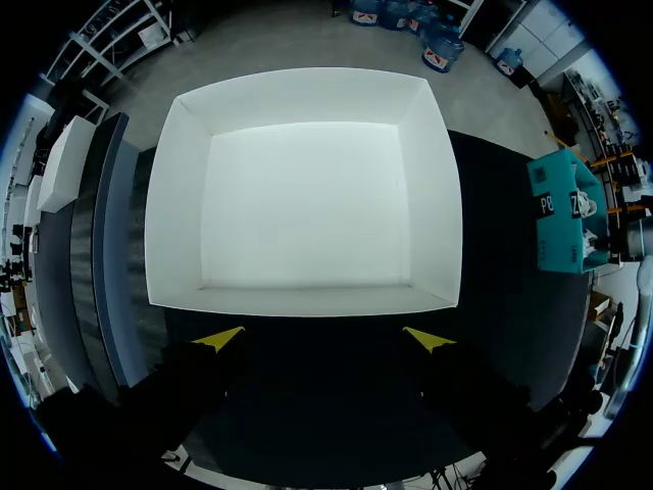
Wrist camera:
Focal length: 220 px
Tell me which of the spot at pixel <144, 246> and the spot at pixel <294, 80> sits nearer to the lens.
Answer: the spot at pixel <294, 80>
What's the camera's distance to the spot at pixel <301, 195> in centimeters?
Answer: roughly 34.5 centimeters
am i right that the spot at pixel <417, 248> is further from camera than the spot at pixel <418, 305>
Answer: yes
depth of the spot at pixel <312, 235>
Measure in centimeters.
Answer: roughly 34.5 centimeters
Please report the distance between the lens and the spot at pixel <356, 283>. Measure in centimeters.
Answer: roughly 34.5 centimeters
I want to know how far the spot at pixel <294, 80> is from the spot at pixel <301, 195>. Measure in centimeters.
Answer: roughly 18.8 centimeters
